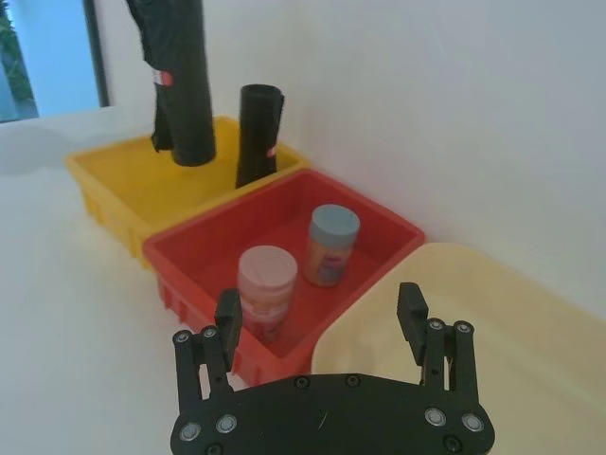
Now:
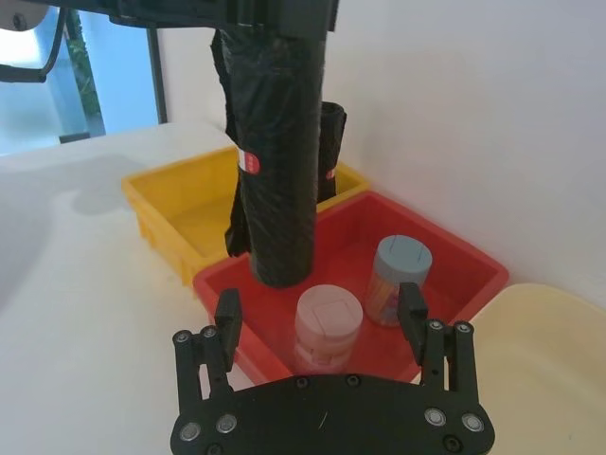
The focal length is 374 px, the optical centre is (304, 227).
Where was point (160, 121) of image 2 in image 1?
[102, 105]
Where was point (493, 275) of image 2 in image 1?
[412, 237]
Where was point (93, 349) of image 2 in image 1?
[42, 316]
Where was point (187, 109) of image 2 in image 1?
[129, 93]
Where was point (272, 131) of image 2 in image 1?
moved
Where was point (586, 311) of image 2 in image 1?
[483, 262]
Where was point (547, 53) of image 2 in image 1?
[448, 45]
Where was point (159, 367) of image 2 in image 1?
[110, 329]
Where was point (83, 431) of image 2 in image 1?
[37, 389]
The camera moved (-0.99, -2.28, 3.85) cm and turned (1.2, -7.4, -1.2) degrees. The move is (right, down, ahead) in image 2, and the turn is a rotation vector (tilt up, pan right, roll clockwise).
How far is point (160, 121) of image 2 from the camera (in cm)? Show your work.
Same point in image 1: (102, 105)
Lens distortion: small
Corrected for the turn = (102, 105) rotated by (-1.2, 7.4, 1.2) degrees = (164, 117)
Parallax in x = 164 − 160 = 4 px, too small to triangulate
Depth ≈ 89.8 cm
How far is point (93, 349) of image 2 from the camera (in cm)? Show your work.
Same point in image 1: (42, 316)
Lens distortion: small
Corrected for the turn = (42, 316) rotated by (-1.2, 7.4, 1.2) degrees = (106, 313)
Parallax in y = 313 − 349 = -36 px
Pixels from centre = 313 − 227 = 86 px
Depth = (focal length × move down − pixels from centre × move ahead) ÷ parallax = (374 × (-2.28) − 86 × 3.85) ÷ (-36) = (-852.72 − 331.1) ÷ (-36) = -1183.82 ÷ (-36) = 32.9 cm
